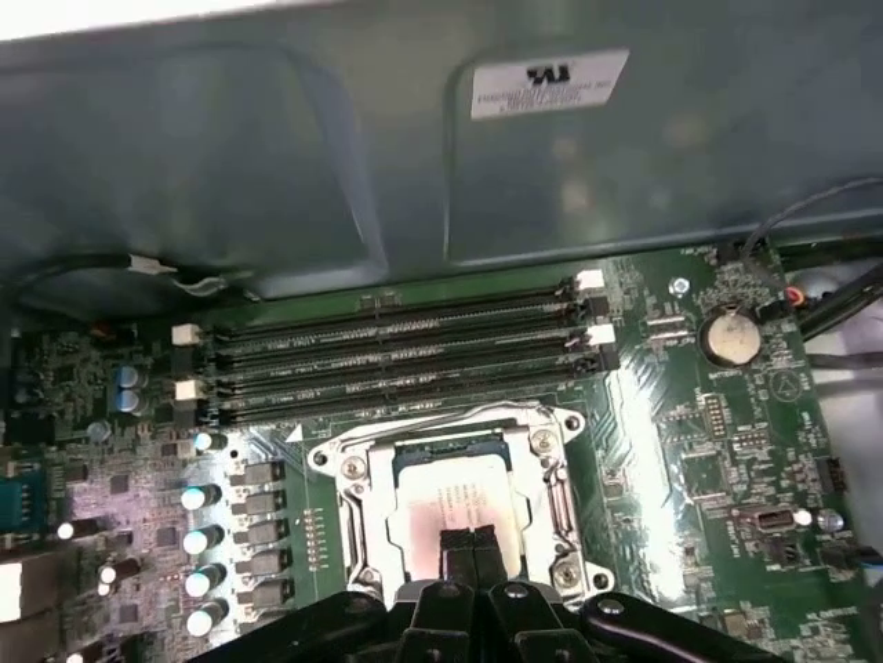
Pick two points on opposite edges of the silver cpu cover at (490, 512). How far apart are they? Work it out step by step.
Physical span ≈ 8.2 cm
Edges: (343, 538), (571, 499)
Apparent span = √((571 - 343)² + (538 - 499)²) = 231 px
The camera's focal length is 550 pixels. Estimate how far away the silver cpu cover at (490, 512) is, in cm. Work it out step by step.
Depth = focal length · physical span / apparent span = 550 · 8.2 / 231 = 19.5 cm
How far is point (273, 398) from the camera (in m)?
0.206
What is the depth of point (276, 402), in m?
0.205
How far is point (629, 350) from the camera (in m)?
0.211
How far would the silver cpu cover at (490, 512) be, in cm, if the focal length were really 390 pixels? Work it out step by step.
Depth = focal length · physical span / apparent span = 390 · 8.2 / 231 = 13.8 cm
